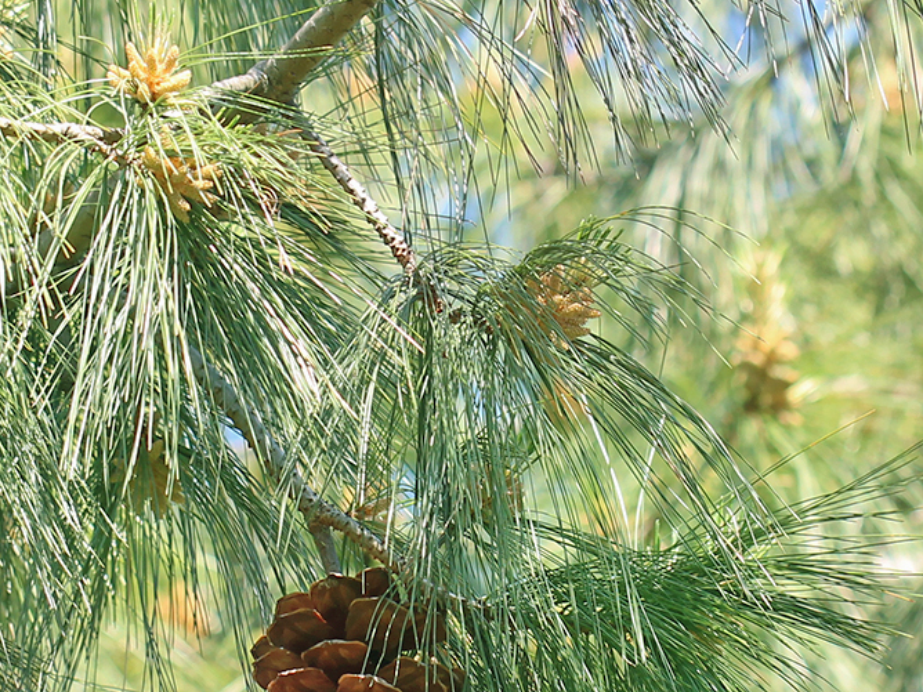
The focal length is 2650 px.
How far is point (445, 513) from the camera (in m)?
0.881
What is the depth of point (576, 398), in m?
0.879
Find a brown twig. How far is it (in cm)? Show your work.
Position in the image: (357, 194)
Edges: (295, 109), (416, 270)
Span in pixels = √((416 - 295)² + (270 - 109)²) = 201 px
Physical span ≈ 7.1 cm
Distance = focal length · physical span / span in pixels = 2650 · 7.1 / 201 = 93.6 cm
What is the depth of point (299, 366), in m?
0.918
